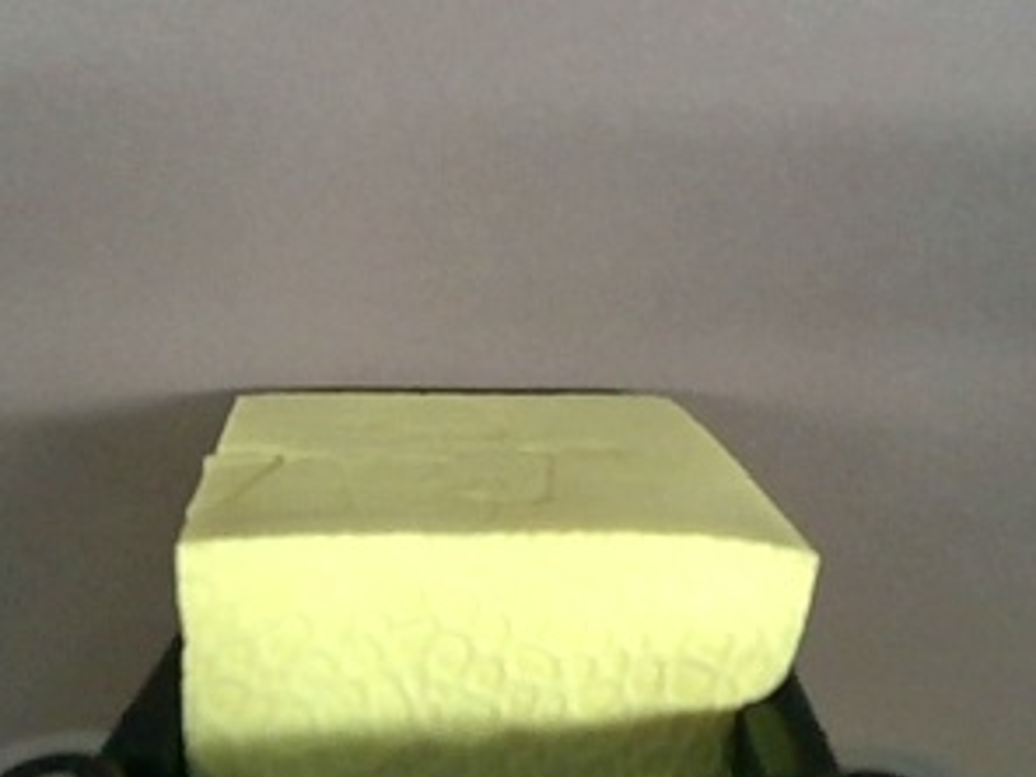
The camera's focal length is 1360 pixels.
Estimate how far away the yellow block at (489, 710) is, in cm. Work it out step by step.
Real size ≈ 5.1 cm
Edge pixels: (187, 710), (729, 710)
Size in the image = 729 − 187 = 542 px
Depth = focal length × real size ÷ size in the image = 1360 × 5.1 ÷ 542 = 12.8 cm
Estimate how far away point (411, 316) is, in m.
0.19
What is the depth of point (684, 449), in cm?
16.3
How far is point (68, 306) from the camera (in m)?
0.18
